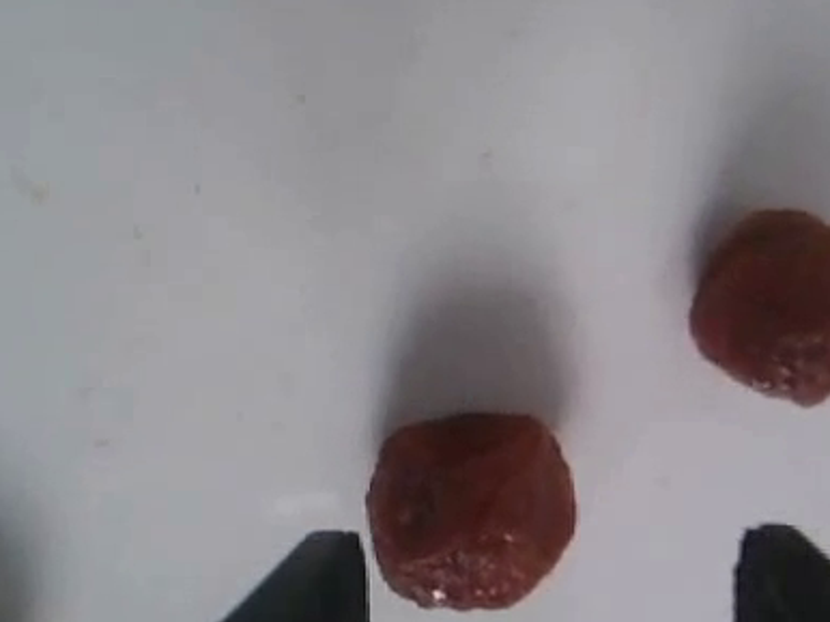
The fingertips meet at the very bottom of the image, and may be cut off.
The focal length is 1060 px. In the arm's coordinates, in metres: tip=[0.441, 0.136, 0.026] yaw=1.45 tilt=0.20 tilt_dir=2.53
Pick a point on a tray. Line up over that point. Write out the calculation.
Tray: at (276, 147)
Where the gripper would land: (537, 539)
Error right in the picture ≈ -0.035 m
Error up in the picture ≈ 0.049 m
Picture right, in the arm's axes = (cos(yaw), sin(yaw)) = (cos(1.45), sin(1.45)) = (0.121, 0.993)
Picture up, in the arm's axes = (-sin(yaw), cos(yaw)) = (-0.993, 0.121)
Move = error right × picture right + error up × picture up = -0.035 × (0.121, 0.993) + 0.049 × (-0.993, 0.121) = (-0.053, -0.029) m
New position = tip + move = (0.441, 0.136) + (-0.053, -0.029) = (0.388, 0.107) m
Length of the move = √((-0.053)² + (-0.029)²) = 0.060 m
Lined up to begin with (within 0.02 m)? 0.060 ≥ 0.02, so no
